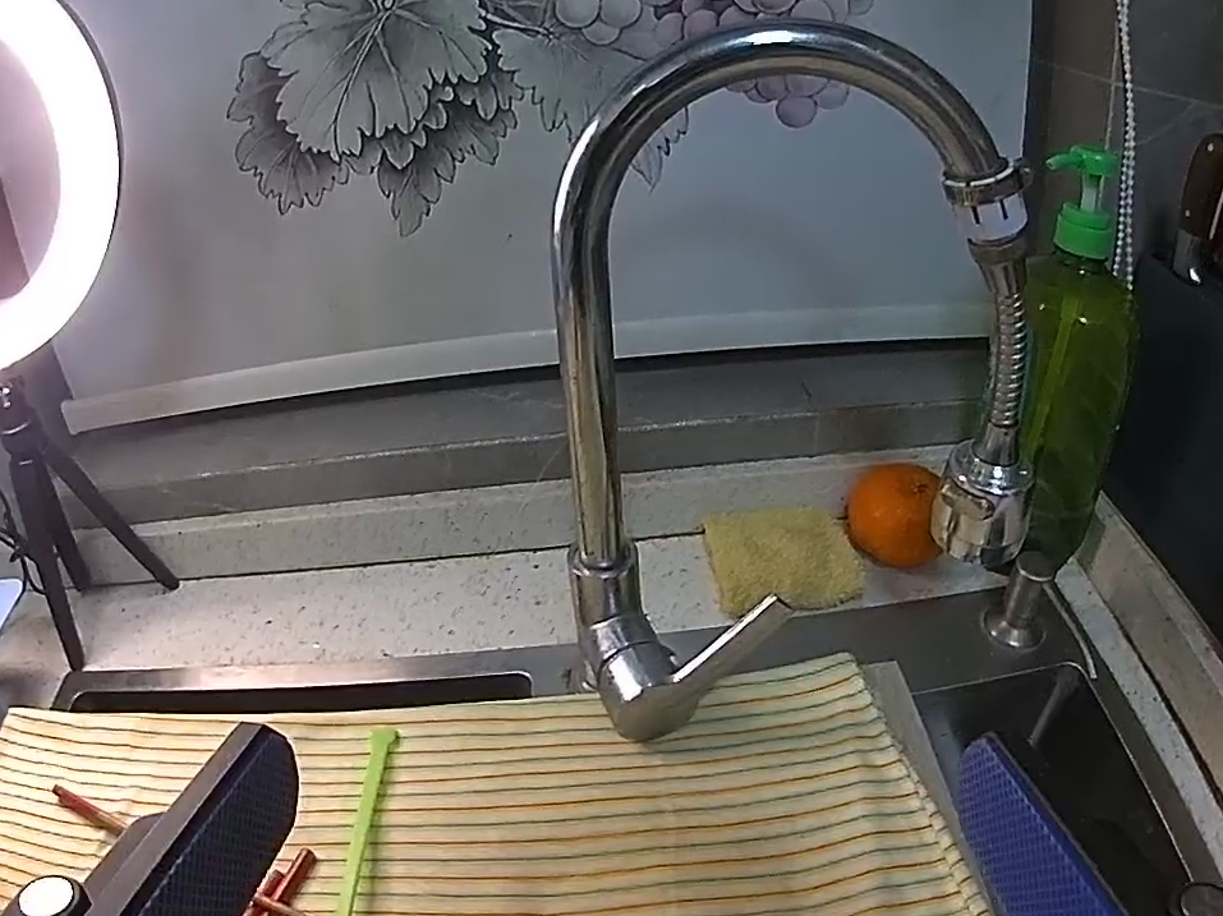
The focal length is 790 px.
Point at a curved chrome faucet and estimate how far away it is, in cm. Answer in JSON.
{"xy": [589, 382], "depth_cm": 32.0}
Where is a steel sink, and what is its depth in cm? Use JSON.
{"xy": [1069, 714], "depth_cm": 40.0}
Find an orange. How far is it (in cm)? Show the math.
Location: (891, 512)
Edges: (891, 463), (893, 569)
Span in the image = sqrt((893 - 891)^2 + (569 - 463)^2) = 106 px
True span: about 6.9 cm
Distance = focal length * true span / span in the image = 790 * 6.9 / 106 = 51.4 cm
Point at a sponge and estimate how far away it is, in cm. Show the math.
Location: (781, 561)
Edges: (710, 565), (856, 553)
Span in the image = sqrt((856 - 710)^2 + (565 - 553)^2) = 146 px
True span: about 9.5 cm
Distance = focal length * true span / span in the image = 790 * 9.5 / 146 = 51.4 cm
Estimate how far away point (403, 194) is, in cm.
46.2
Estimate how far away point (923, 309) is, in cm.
54.3
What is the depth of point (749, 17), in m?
0.413
